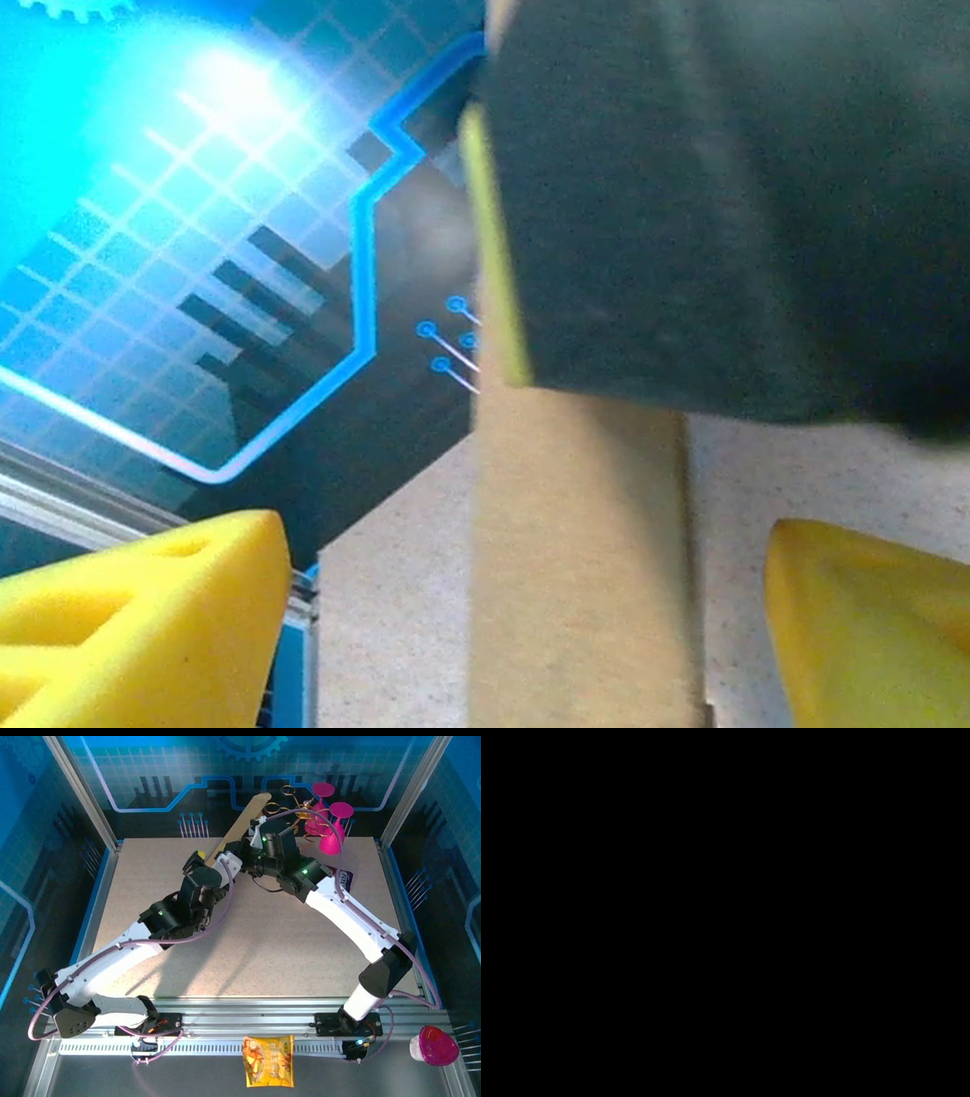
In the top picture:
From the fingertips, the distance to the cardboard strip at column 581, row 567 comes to 0.8 centimeters.
